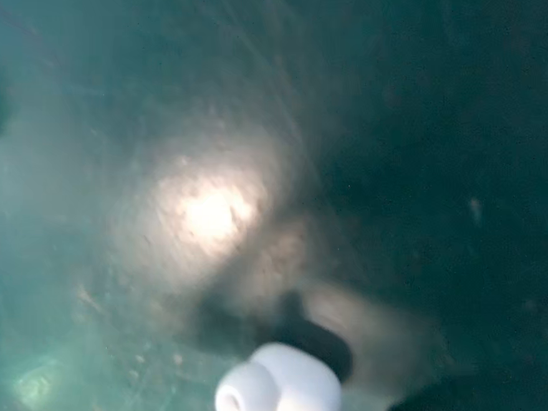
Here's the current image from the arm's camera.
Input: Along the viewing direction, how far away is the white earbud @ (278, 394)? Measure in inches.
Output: Its depth is about 3.4 inches.
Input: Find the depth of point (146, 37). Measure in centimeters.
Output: 8.1 centimeters.
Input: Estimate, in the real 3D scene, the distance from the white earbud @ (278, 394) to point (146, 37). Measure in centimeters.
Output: I get 7.3 centimeters.
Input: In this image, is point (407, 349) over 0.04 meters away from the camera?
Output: yes
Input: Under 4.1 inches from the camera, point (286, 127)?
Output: yes
